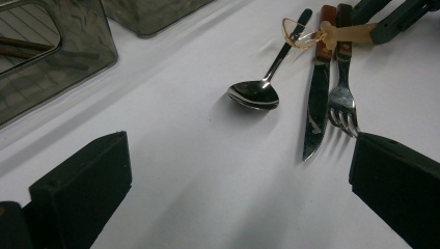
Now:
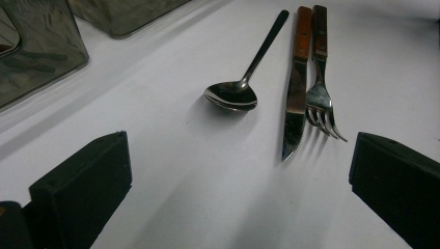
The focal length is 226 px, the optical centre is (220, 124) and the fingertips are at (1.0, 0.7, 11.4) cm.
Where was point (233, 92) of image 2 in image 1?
[255, 91]
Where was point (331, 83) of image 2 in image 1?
[355, 84]
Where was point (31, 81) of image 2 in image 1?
[68, 78]
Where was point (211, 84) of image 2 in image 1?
[234, 83]
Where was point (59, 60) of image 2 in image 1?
[92, 59]
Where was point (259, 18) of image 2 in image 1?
[282, 17]
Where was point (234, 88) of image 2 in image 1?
[256, 87]
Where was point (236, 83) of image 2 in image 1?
[258, 82]
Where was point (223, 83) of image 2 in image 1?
[246, 82]
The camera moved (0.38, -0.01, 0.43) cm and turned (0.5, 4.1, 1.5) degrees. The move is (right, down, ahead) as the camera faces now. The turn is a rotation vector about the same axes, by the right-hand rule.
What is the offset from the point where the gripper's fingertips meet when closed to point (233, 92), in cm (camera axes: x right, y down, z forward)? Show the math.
In image 1: (255, 91)
Lens distortion: small
Corrected for the turn = (255, 91) rotated by (-0.5, -4.1, -1.5) degrees = (238, 93)
Shift in x = 238 - 233 = 5 px, too small to triangulate
Depth by eye ≈ 16.0 cm
Right of the camera = (x - centre x) * depth / focal length = (233 - 220) * 16.0 / 226 = 0.9 cm
Down from the camera = (y - centre y) * depth / focal length = (92 - 124) * 16.0 / 226 = -2.3 cm
From the fingertips = (right, down, depth) - fingertips = (0.9, -2.3, 16.0) - (1.0, 0.7, 11.4) = (-0.1, -3.0, 4.6) cm
Is that point where the fingertips would close? no
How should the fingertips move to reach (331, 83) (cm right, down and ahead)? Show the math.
In image 1: (355, 84)
Lens distortion: small
Corrected for the turn = (355, 84) rotated by (-0.5, -4.1, -1.5) degrees = (333, 84)
Shift in x = 333 - 331 = 2 px, too small to triangulate
Depth by eye ≈ 19.6 cm
Right of the camera = (x - centre x) * depth / focal length = (331 - 220) * 19.6 / 226 = 9.6 cm
Down from the camera = (y - centre y) * depth / focal length = (83 - 124) * 19.6 / 226 = -3.6 cm
From the fingertips = (right, down, depth) - fingertips = (9.6, -3.6, 19.6) - (1.0, 0.7, 11.4) = (8.6, -4.3, 8.2) cm
Is that point where the fingertips would close? no
